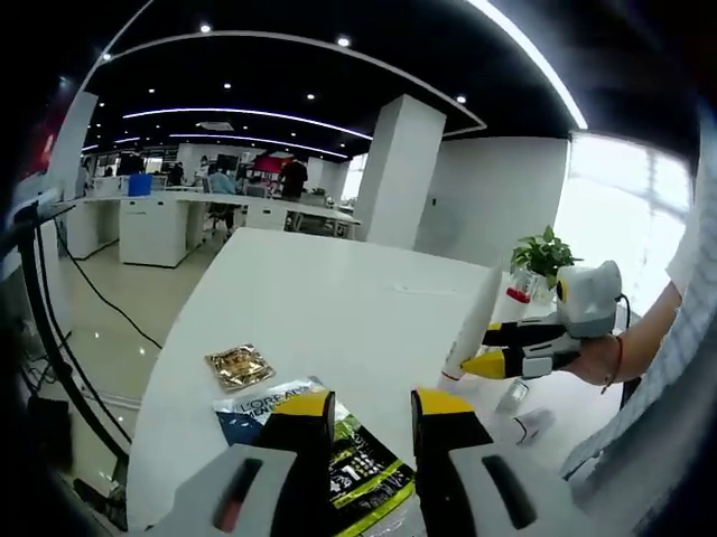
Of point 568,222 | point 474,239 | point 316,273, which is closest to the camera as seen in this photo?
point 316,273

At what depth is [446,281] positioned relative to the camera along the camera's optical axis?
0.812 m

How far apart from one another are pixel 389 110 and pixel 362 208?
1.540 m

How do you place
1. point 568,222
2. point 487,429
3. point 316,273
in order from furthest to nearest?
point 568,222 > point 316,273 > point 487,429

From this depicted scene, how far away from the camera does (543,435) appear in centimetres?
18.7

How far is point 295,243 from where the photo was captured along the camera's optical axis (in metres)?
0.793

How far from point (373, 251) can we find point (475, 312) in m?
0.779

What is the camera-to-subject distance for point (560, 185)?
181.8cm

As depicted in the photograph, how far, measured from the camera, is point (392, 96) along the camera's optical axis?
262.9 cm

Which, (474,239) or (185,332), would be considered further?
(474,239)

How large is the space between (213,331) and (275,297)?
14.6 centimetres

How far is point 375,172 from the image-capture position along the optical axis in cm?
284.4

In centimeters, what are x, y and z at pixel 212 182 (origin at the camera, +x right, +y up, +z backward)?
(-213.9, 136.6, -251.2)

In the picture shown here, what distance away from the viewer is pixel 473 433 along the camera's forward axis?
6.6 centimetres

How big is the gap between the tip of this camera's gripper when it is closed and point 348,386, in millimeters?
133

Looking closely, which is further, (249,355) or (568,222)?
(568,222)

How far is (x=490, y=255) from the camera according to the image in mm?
2688

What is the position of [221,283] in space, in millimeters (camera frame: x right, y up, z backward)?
(-272, -2, -377)

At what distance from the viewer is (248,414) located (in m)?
0.164

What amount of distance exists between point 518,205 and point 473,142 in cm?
140.4

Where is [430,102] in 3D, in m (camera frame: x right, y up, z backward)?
(0.850, 2.471, -2.468)

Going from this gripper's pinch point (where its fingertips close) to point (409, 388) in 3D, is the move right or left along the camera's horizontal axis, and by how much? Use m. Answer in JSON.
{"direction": "right", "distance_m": 0.051}

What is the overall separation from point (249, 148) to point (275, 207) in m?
3.962

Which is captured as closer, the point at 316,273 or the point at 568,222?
the point at 316,273

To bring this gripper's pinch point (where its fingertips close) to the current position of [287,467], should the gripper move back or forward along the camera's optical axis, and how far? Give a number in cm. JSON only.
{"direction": "back", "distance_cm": 7.4}

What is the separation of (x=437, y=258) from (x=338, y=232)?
217.6cm

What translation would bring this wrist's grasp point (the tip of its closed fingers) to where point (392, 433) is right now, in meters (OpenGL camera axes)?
(0.025, -0.090, -0.063)
